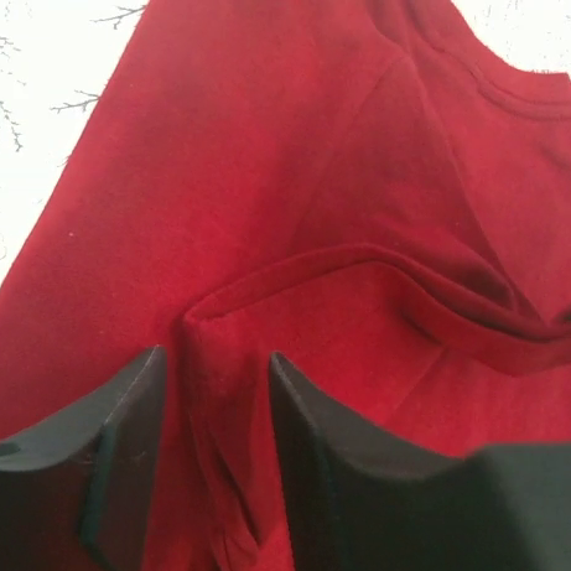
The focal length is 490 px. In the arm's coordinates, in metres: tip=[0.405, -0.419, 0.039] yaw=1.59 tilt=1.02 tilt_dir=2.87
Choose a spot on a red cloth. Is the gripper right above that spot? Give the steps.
Red cloth: at (280, 185)
Where the gripper would land: (206, 359)
Offset right in the picture ≈ 0.031 m
Offset up in the picture ≈ 0.062 m
Picture right, in the arm's axes = (cos(yaw), sin(yaw)) = (cos(1.59), sin(1.59)) = (-0.019, 1.000)
Picture up, in the arm's axes = (-sin(yaw), cos(yaw)) = (-1.000, -0.019)
Move = offset right · picture right + offset up · picture up = 0.031 · (-0.019, 1.000) + 0.062 · (-1.000, -0.019) = (-0.063, 0.030) m
Target = tip + move = (0.405, -0.419) + (-0.063, 0.030) = (0.342, -0.389) m
Distance to move = √((-0.063)² + 0.030²) = 0.070 m
Lined up (within 0.02 m)? 0.070 ≥ 0.02, so no
